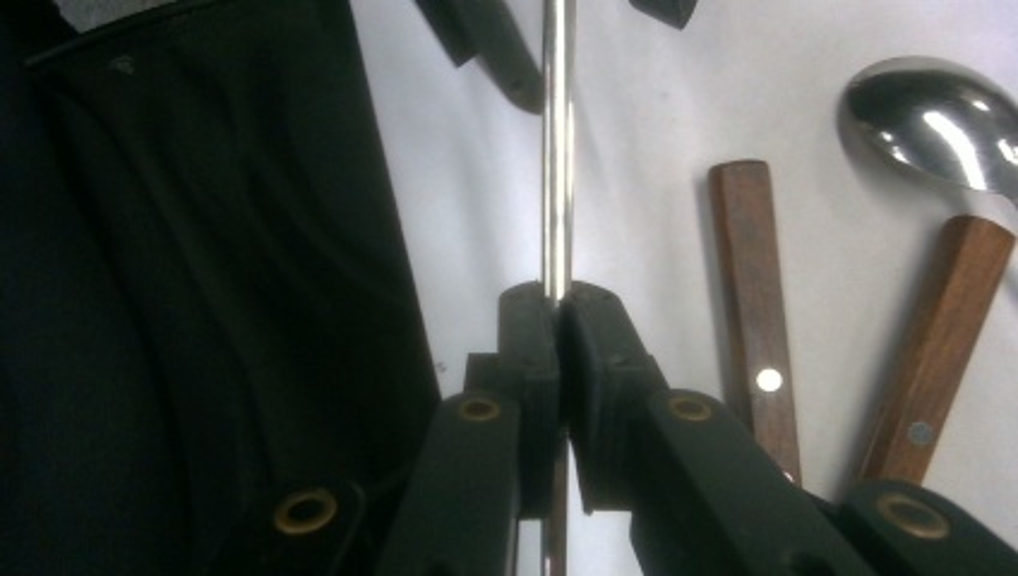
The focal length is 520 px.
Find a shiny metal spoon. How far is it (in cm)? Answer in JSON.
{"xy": [930, 114], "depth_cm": 14.5}
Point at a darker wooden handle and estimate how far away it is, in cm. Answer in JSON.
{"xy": [978, 243], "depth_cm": 13.8}
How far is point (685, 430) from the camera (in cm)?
6.1
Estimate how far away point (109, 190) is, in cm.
20.8
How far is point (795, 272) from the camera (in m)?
0.150
